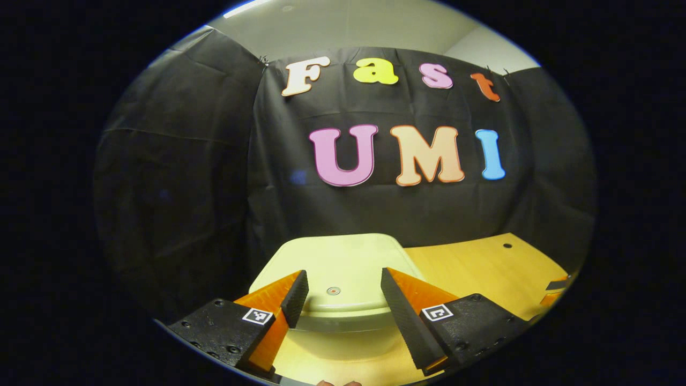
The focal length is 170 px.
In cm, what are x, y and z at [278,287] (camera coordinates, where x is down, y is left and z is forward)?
(8.3, 5.1, 10.9)

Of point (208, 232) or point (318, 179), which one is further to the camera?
point (318, 179)

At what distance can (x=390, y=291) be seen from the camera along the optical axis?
11.0 cm

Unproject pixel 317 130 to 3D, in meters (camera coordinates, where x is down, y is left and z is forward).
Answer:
(-0.326, 0.111, 0.696)

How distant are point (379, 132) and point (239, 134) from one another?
0.65 metres

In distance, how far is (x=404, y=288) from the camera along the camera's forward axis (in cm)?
10.4

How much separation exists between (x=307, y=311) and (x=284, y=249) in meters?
0.14

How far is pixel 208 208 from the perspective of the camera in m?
0.49

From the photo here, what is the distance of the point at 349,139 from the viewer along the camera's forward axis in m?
0.68

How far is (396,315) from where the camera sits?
8.4cm

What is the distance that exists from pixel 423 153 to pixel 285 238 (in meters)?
0.77

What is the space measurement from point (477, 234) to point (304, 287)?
0.89m

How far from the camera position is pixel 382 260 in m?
0.20

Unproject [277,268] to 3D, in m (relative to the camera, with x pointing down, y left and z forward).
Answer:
(0.107, 0.083, 0.187)

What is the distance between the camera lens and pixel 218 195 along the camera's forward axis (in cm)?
54.8

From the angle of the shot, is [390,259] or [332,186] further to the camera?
[332,186]

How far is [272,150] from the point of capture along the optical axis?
74.2 cm

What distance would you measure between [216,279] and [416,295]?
2.352ft

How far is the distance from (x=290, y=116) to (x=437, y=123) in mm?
690

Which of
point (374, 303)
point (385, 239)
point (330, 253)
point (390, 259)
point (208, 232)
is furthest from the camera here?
point (208, 232)

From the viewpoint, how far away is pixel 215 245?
19.51 inches

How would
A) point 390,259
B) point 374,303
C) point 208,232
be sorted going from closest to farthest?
point 374,303 < point 390,259 < point 208,232

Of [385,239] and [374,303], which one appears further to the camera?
[385,239]
